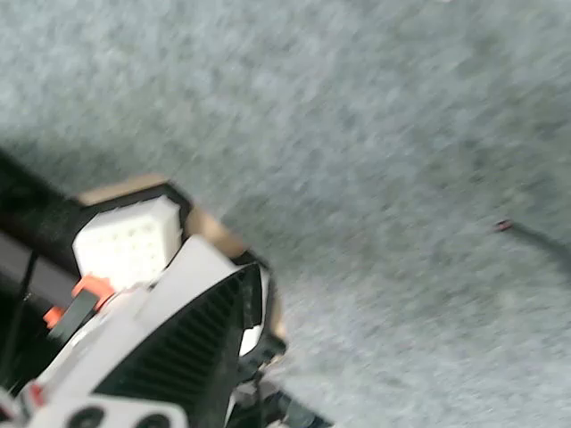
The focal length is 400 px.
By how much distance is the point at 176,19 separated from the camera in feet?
0.461

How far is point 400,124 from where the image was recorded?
0.143 m

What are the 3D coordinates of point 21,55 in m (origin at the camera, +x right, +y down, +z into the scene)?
(-0.111, -0.065, 0.164)

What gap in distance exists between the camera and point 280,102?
14.8cm

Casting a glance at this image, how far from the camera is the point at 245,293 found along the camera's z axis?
0.385ft

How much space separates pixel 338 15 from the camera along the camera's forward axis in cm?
12.7

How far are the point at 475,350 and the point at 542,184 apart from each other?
0.098 m

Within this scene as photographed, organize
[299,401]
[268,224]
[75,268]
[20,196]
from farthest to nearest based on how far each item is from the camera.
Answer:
[299,401] > [75,268] > [20,196] > [268,224]

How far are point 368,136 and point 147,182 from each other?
0.343 ft

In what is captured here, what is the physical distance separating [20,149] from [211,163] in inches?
3.94

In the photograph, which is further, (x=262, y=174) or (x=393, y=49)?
(x=262, y=174)

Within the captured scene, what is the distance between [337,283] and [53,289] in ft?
0.581

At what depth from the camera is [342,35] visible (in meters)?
0.130

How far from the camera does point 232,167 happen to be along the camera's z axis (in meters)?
0.170

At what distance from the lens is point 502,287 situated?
175mm

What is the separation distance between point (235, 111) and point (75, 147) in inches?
3.35

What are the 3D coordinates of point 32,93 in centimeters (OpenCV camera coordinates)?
(-11.3, -5.2, 17.4)

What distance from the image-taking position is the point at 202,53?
145 millimetres

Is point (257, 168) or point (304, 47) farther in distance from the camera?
point (257, 168)

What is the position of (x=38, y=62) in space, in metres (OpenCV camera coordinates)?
(-0.104, -0.062, 0.164)

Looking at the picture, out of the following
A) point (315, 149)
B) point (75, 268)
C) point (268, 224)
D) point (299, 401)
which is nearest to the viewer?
point (315, 149)

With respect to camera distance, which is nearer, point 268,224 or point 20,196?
point 268,224

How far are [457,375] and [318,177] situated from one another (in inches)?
5.38
